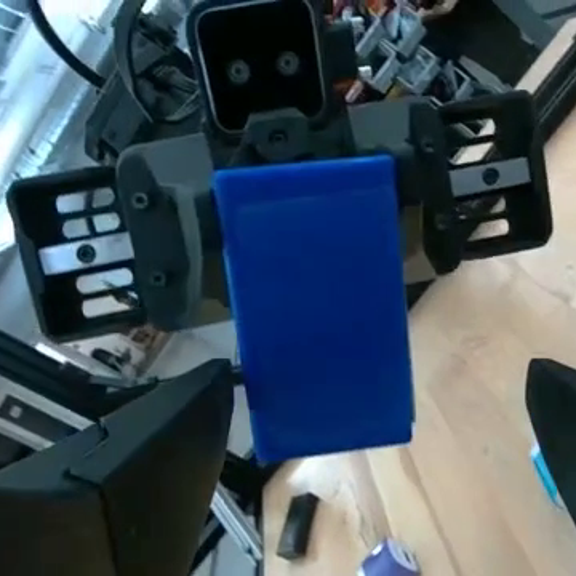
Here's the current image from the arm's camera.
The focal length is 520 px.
Operator: Would the blue block at [314, 304] make it through a 3in-wide passage?
Robot: Yes.
Operator: Range to the blue block at [314, 304] in inches?
Robot: 4.3
Operator: how big is the blue block at [314, 304] lengthwise
Measure in inches.
Robot: 2.5
